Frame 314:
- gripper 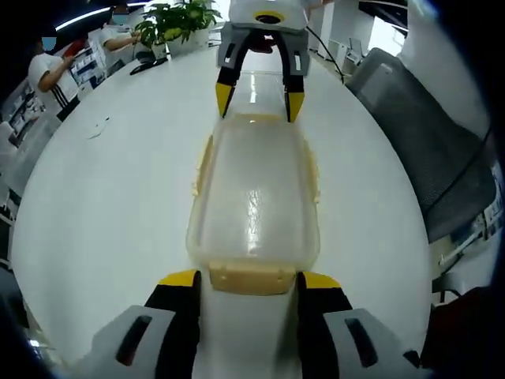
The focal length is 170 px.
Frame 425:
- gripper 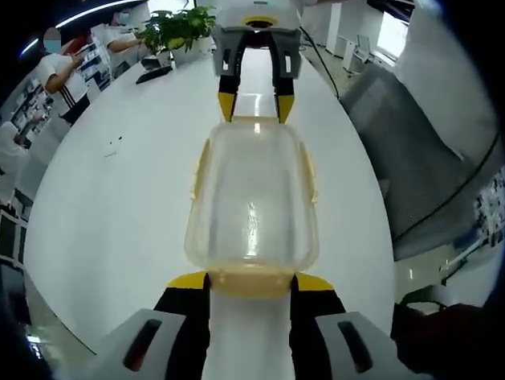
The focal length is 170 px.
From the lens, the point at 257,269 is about 11.0 cm away.
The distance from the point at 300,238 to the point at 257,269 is 10.5 cm.
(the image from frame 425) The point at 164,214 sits 23.6 cm from the camera.
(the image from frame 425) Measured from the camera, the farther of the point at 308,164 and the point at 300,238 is the point at 300,238.
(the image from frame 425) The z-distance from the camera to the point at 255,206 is 22.1 cm.
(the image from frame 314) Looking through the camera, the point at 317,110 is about 23.9 cm away.
